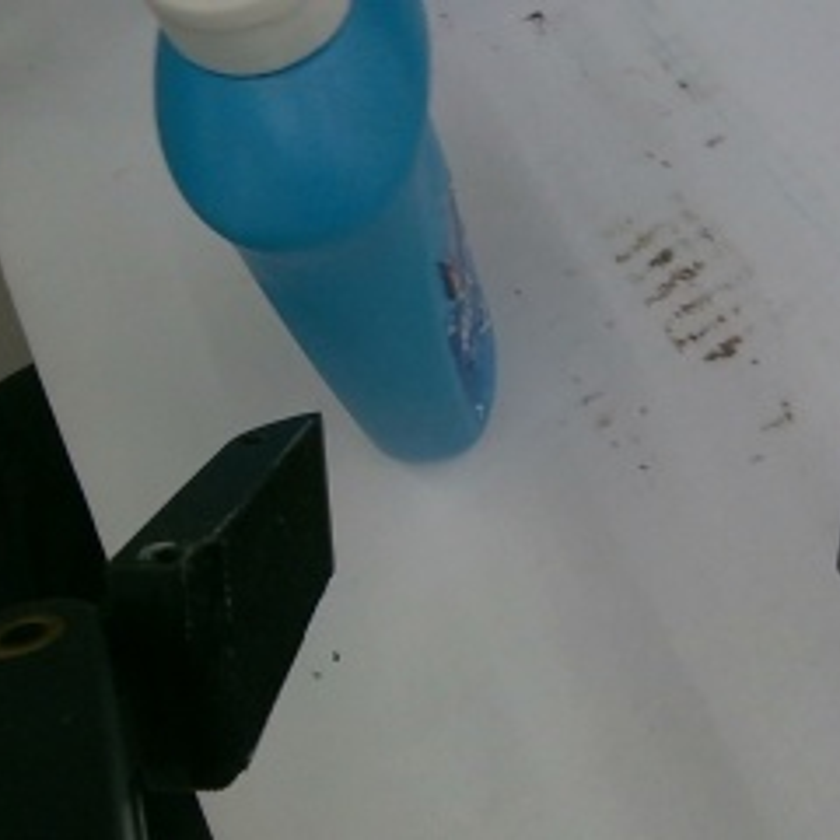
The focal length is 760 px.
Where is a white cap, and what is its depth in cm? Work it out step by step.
Location: (243, 36)
Edge pixels: (169, 38), (330, 38)
Size in the image = 330 − 169 = 161 px
Physical size ≈ 2.5 cm
Depth = focal length × physical size / size in the image = 760 × 2.5 / 161 = 11.8 cm
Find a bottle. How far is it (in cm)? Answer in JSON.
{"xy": [302, 155], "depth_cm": 13.6}
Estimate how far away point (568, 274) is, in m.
0.304
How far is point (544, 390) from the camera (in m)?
0.289
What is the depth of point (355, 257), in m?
0.158
